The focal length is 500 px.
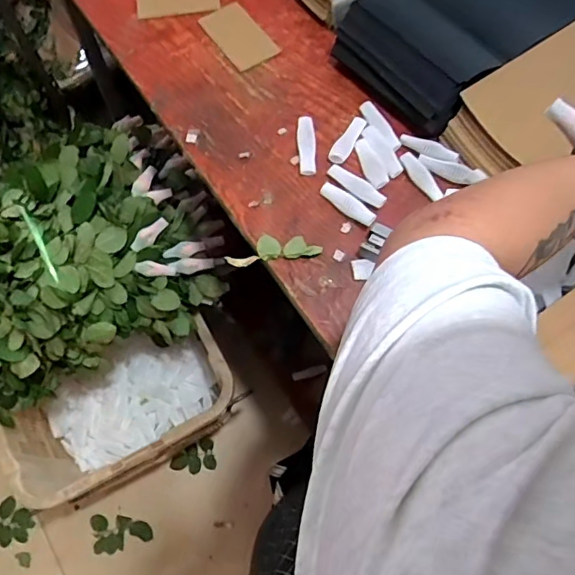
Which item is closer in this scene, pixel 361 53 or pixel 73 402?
pixel 361 53

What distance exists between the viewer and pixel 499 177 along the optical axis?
0.339 m

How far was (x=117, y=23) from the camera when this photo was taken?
0.853m

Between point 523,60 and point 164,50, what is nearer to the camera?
point 523,60

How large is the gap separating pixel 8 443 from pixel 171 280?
1.612 feet

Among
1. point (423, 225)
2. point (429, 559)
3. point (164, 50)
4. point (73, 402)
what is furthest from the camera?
point (73, 402)

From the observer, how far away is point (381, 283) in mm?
252

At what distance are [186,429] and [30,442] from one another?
0.414 m

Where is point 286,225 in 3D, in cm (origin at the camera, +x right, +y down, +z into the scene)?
(-0.1, -8.6, 69.9)

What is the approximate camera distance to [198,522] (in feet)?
4.352

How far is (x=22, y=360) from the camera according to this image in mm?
936

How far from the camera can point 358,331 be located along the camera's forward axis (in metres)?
0.236

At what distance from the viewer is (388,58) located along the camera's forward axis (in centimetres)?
72.8

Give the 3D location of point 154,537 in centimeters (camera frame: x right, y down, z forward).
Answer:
(-34.5, 64.9, 130.7)

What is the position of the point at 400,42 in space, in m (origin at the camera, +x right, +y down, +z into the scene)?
(0.161, -0.351, 0.720)

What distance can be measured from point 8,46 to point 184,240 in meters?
1.389

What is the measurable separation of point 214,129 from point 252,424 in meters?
0.881

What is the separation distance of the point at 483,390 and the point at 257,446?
4.343 feet

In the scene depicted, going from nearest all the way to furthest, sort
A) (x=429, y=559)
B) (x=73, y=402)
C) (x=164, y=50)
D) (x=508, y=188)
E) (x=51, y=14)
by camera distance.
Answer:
(x=429, y=559) → (x=508, y=188) → (x=164, y=50) → (x=73, y=402) → (x=51, y=14)

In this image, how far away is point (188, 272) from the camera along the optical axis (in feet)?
3.324

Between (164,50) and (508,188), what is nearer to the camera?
(508,188)

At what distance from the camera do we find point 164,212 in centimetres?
102.5

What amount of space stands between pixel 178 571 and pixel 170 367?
1.682 ft
